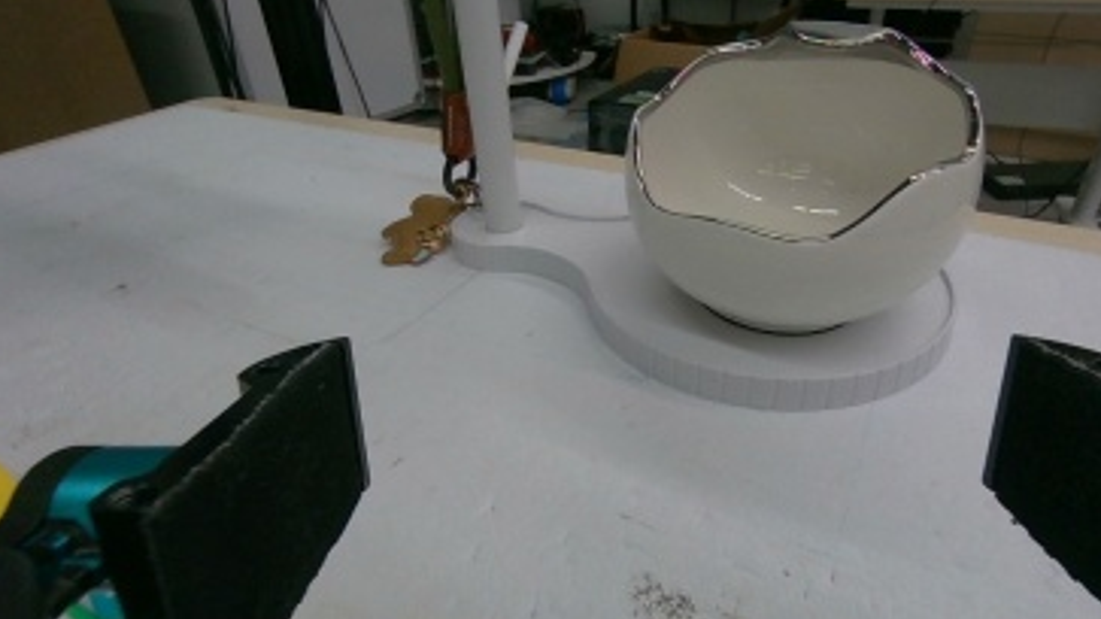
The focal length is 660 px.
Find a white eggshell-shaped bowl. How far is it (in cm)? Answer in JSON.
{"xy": [805, 147], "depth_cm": 30.2}
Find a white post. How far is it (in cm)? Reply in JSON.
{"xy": [483, 40], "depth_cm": 30.6}
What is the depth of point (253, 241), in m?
0.388
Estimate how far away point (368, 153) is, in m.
0.510
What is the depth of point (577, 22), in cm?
316.7
